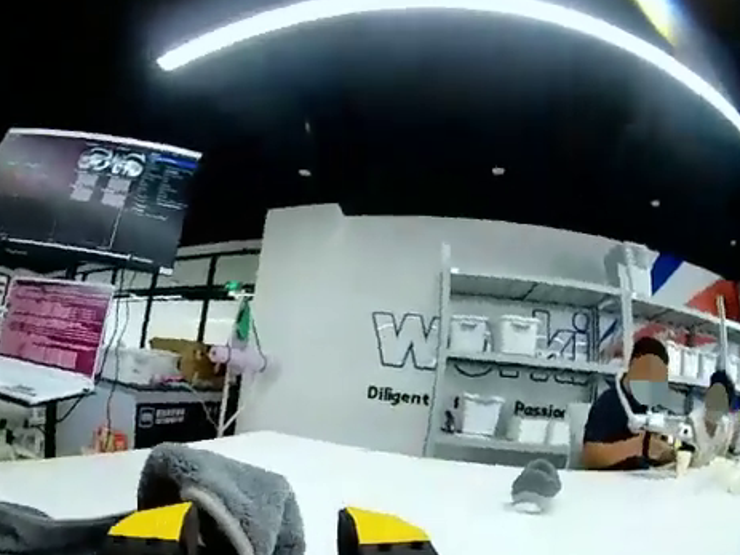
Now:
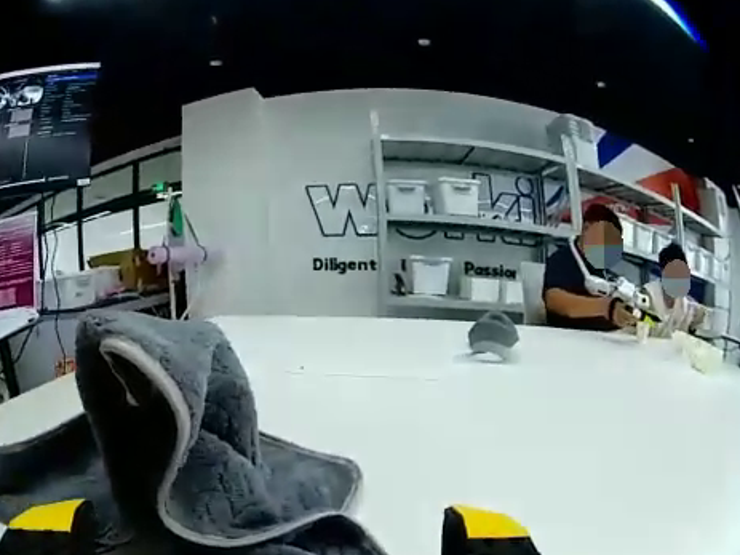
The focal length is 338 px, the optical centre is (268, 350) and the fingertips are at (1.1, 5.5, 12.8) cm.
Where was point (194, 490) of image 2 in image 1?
out of view
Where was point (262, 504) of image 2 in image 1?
out of view
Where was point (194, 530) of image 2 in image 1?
out of view
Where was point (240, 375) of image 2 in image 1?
[297, 526]
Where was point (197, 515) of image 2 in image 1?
out of view
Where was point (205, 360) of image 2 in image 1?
[277, 520]
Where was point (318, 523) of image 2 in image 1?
out of view
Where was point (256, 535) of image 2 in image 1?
out of view
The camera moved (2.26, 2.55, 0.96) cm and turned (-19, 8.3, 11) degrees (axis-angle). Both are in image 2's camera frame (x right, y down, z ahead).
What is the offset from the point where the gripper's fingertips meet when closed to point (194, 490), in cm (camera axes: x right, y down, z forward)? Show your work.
Same point in image 1: out of view, so can't triangulate
Depth: about 18.2 cm
Right of the camera: about -4.3 cm
Down from the camera: about 8.2 cm
Offset = (right, down, depth) - fingertips = (-4.3, 8.2, 18.2) - (1.1, 5.5, 12.8) = (-5.4, 2.7, 5.4) cm
Is that point where the fingertips would close? no
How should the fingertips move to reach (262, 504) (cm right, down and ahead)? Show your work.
Same point in image 1: out of view, so can't triangulate
Depth: about 20.3 cm
Right of the camera: about -0.3 cm
Down from the camera: about 10.0 cm
Offset = (right, down, depth) - fingertips = (-0.3, 10.0, 20.3) - (1.1, 5.5, 12.8) = (-1.4, 4.5, 7.5) cm
Is that point where the fingertips would close? no
